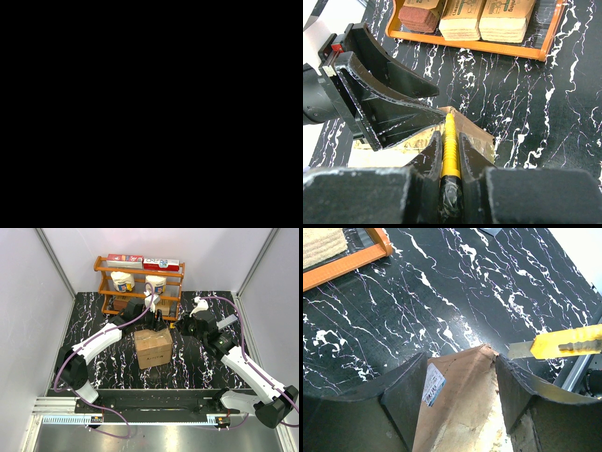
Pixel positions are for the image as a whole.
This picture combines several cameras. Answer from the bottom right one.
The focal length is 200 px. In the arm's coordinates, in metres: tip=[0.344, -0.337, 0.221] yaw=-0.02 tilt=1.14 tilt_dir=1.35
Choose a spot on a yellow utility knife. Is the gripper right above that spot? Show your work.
Yellow utility knife: pixel (576, 341)
Going straight down, the gripper lands at: (448, 361)
Offset right in the picture: about 0.054 m
Offset up in the picture: about 0.007 m
Picture right, in the arm's axes = (cos(yaw), sin(yaw)) = (cos(-0.02), sin(-0.02)) = (1.000, -0.020)
Picture up, in the arm's axes = (-sin(yaw), cos(yaw)) = (0.020, 1.000)
Move = offset right * picture right + offset up * picture up = 0.054 * (1.000, -0.020) + 0.007 * (0.020, 1.000) = (0.054, 0.006) m
Goal = tip + move = (0.344, -0.337) + (0.054, 0.006) = (0.398, -0.331) m
Distance to move = sqrt(0.054^2 + 0.006^2) = 0.054 m
Lined up (within 0.02 m)? 0.054 >= 0.02, so no
